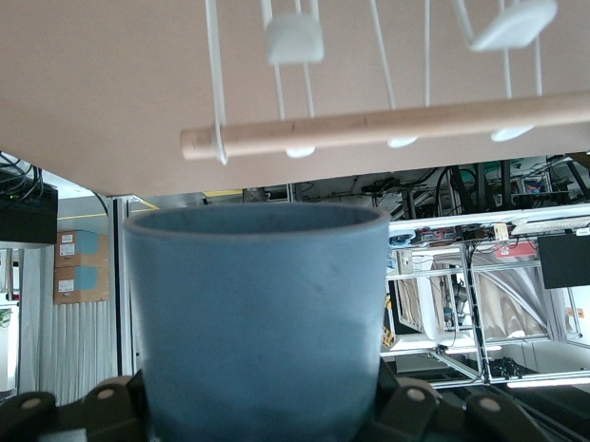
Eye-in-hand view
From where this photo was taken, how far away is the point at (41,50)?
34.8 cm
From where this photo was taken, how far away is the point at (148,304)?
8.8 cm
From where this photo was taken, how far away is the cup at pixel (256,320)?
7.9 cm
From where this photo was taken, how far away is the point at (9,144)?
53.4 cm
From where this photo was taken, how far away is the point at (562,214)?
202.3 cm
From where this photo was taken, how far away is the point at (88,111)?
46.4 cm
